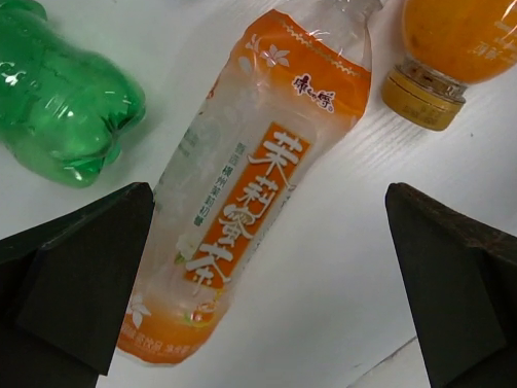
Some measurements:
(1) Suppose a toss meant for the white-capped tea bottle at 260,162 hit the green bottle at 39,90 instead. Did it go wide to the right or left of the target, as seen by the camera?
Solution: left
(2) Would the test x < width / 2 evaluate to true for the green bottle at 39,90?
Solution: yes
